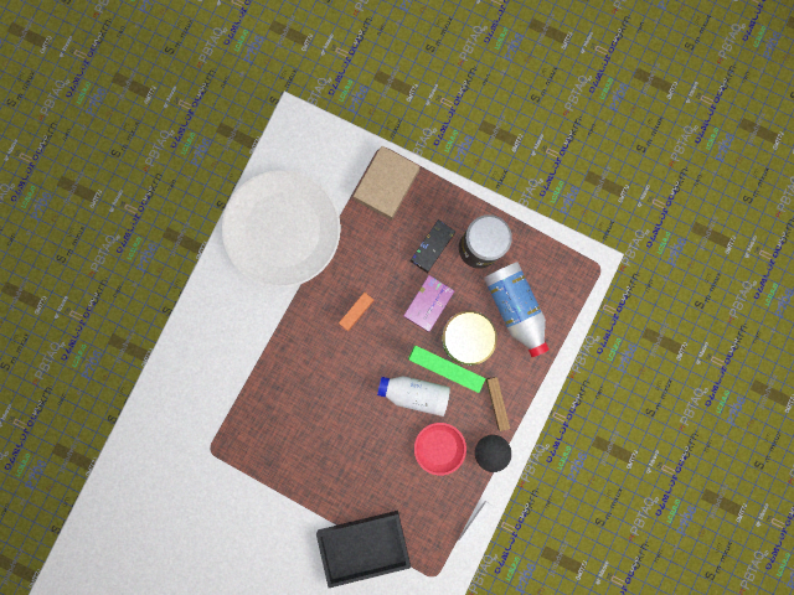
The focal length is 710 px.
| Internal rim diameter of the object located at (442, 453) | 7.4 centimeters |
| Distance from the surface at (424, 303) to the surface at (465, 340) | 8.5 centimeters |
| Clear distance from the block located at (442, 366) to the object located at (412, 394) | 1.1 centimeters |
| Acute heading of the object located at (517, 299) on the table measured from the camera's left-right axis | 65 deg |
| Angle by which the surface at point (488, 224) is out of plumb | 89 deg |
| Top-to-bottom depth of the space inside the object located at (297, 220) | 1.3 centimeters |
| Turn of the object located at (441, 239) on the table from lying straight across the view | 56 deg |
